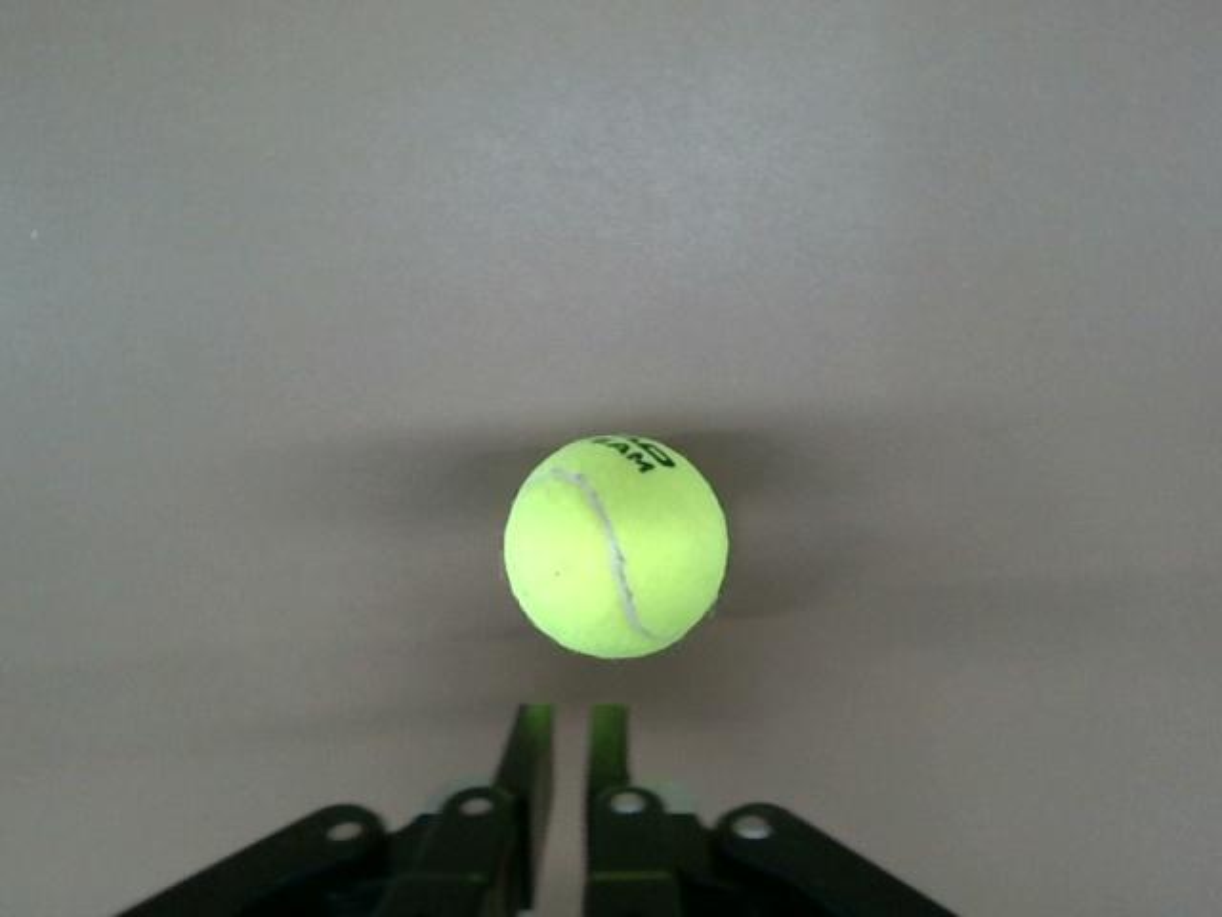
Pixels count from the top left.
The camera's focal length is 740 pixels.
[request] Does the tennis ball surpass 0.1 m in width?
[reply] No.
